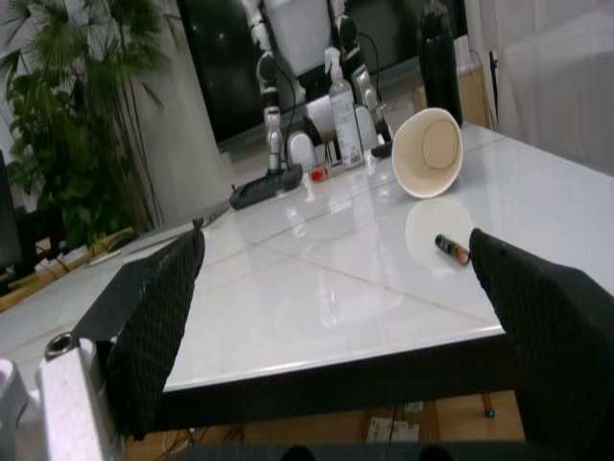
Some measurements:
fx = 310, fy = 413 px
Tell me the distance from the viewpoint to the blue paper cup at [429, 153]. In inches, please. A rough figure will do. I'd say 16 in.
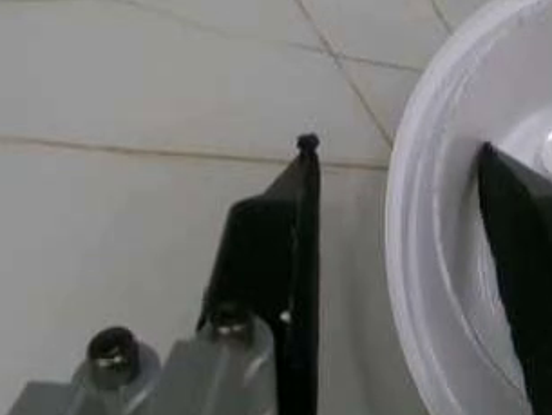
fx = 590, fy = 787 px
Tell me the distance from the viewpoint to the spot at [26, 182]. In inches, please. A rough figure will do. I'd say 5 in.
